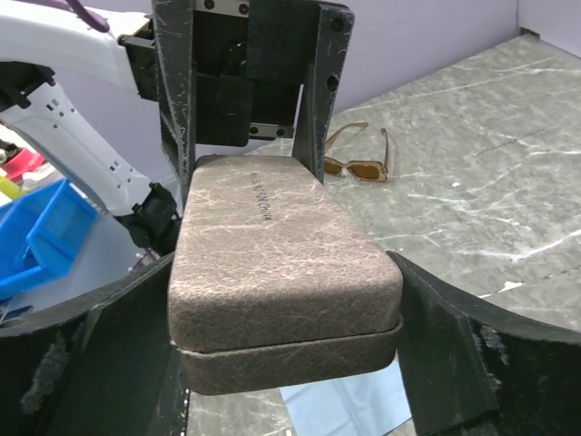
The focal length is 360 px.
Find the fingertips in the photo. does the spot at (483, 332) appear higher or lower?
The spot at (483, 332) is lower in the photo.
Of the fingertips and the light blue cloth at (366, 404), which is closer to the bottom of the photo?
The light blue cloth at (366, 404) is nearer the bottom of the photo than the fingertips.
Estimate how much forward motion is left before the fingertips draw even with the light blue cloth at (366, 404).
Close to 0.7 centimetres.
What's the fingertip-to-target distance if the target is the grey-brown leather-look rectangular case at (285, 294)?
5.9 centimetres.
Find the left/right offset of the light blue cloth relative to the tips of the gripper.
7.8 centimetres right, approximately.
